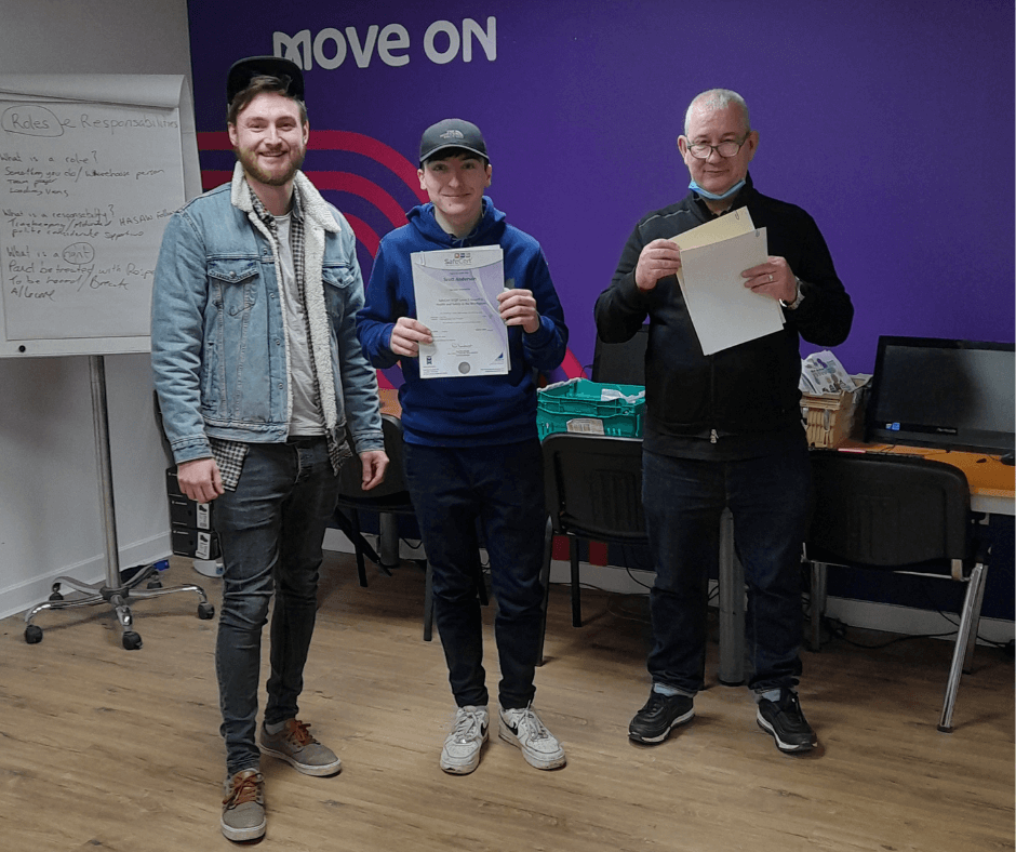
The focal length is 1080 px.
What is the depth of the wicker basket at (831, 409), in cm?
340.2
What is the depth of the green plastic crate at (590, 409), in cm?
358.8
